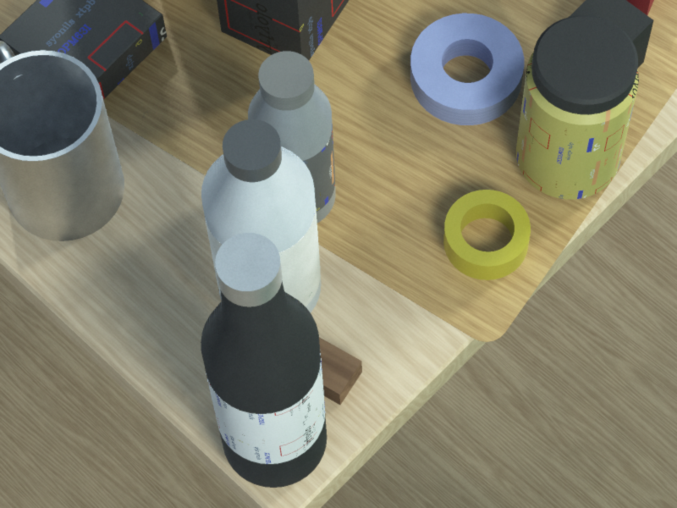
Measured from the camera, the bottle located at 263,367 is ninety centimetres away.
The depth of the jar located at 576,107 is one hundred one centimetres.
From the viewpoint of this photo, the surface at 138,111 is one hundred fifteen centimetres away.
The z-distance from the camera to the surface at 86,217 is one hundred nine centimetres.
